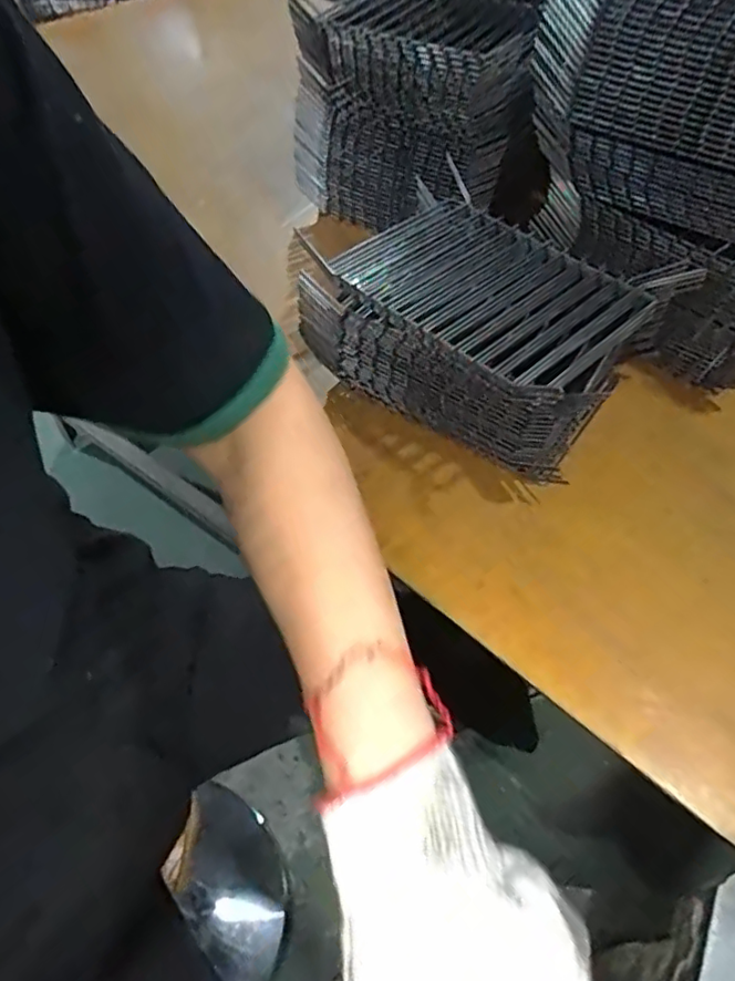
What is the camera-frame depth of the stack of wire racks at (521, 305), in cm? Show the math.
Edge pixels: (297, 232), (609, 395)
True span parallel to the image plane ≈ 35.3 cm
Span in pixels = √((609 − 297)² + (395 − 232)²) = 352 px
Focal length ≈ 650 px
Distance = focal length × true span ÷ span in pixels = 650 × 35.3 ÷ 352 = 65.2 cm
